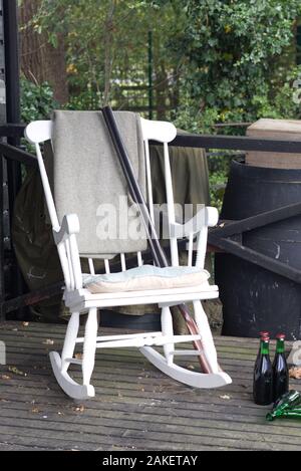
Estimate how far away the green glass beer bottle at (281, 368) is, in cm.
585.7
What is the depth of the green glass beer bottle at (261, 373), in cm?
583.9
